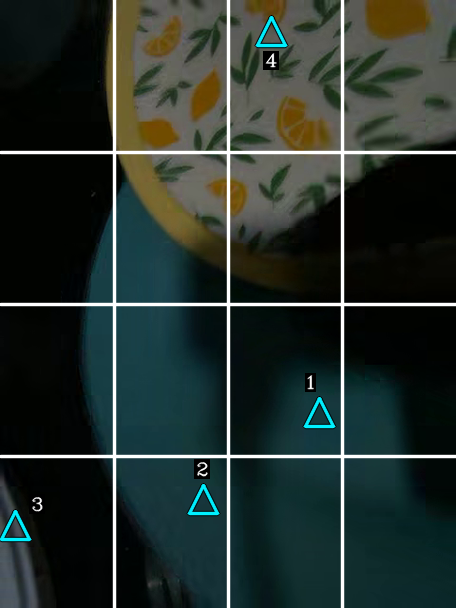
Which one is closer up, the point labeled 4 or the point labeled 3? The point labeled 4
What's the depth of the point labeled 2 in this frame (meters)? 0.129 m
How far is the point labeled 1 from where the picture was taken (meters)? 0.121 m
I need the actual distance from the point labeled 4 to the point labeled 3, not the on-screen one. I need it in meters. 0.216 m
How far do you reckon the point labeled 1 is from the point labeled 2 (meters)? 0.049 m
